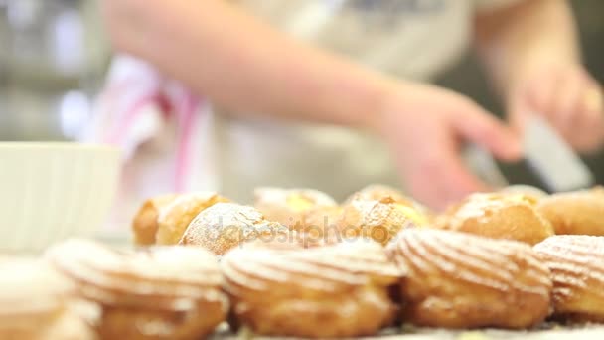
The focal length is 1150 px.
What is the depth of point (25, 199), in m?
0.732
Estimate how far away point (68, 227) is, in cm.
77.2
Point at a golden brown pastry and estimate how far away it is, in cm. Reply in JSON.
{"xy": [470, 279], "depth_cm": 52.6}
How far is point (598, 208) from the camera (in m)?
0.627
